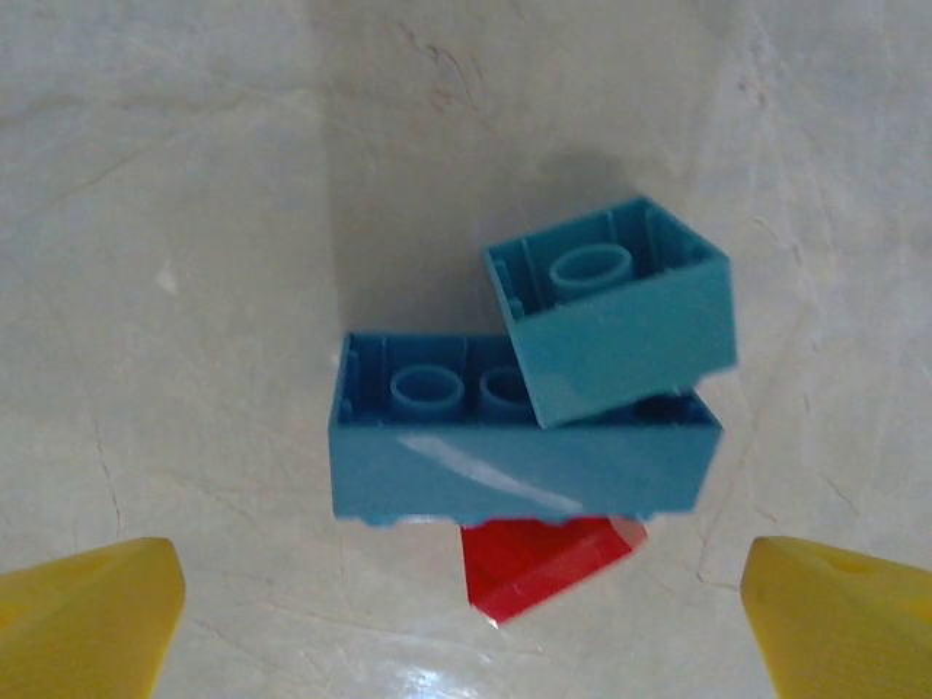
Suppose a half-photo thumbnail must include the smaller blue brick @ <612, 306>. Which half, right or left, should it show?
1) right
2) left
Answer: 1)
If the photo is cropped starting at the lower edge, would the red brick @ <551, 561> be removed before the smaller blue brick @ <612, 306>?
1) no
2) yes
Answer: 2)
